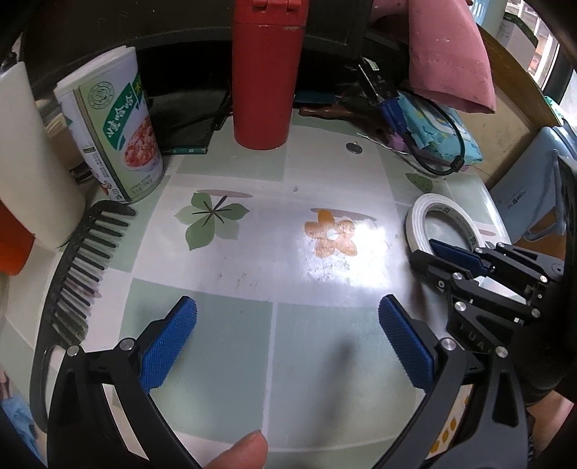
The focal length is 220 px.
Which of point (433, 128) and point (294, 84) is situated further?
point (433, 128)

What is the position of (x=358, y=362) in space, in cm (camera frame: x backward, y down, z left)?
(-11.7, 7.9, -4.4)

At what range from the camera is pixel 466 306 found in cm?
8.6

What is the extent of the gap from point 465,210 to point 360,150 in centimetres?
15.2

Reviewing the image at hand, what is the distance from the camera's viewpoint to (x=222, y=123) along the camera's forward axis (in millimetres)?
219

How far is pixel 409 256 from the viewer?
6.33 inches

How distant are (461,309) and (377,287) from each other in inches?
2.59

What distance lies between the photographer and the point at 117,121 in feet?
0.323

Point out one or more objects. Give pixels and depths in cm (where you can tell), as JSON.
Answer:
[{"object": "black comb", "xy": [79, 267]}, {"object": "red flask", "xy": [265, 79], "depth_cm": 14.2}, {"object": "green-labelled can", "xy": [115, 134], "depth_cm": 10.3}, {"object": "small round coin-like disc", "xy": [353, 148], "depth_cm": 22.4}]

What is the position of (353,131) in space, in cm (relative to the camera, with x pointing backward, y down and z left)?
(-24.5, -12.8, -8.3)

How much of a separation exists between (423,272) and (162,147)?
0.842ft

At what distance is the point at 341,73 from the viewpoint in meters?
0.200

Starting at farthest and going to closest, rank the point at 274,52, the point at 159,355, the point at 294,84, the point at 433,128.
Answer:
1. the point at 433,128
2. the point at 294,84
3. the point at 274,52
4. the point at 159,355

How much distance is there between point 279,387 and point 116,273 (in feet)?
0.443

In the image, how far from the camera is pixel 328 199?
0.594ft

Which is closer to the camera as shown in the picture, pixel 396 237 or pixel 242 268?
pixel 242 268

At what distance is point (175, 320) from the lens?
0.086m

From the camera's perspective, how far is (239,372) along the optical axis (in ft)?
0.353
